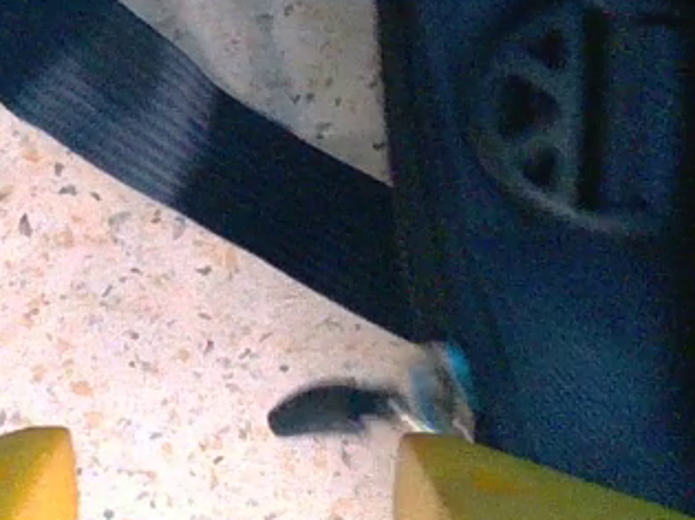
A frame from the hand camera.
Prompt: Check: point column 539, row 161 nearer than 9 centimetres to camera?
Response: No.

Prompt: Depth reading at point column 312, row 448?
Response: 18.2 centimetres or so.

Prompt: If you stretched a string from point column 16, row 34 straight to point column 102, row 256, how long would it be?
Response: Best guess: 4.5 centimetres.

Prompt: How far from the camera would you say point column 186, row 269 is?
Response: The depth is 16.7 centimetres.

Prompt: Tell me the distance between the camera and point column 265, row 316.
Response: It's 17.4 centimetres away.

Prompt: Estimate the distance from the camera to point column 16, row 34.
Response: About 14.8 centimetres.

Prompt: Let me know the depth of point column 246, row 221.
Response: I'd say 16.8 centimetres.

Prompt: Say whether point column 102, row 256 is located less than 30 centimetres from the camera that shot this.
Response: Yes.

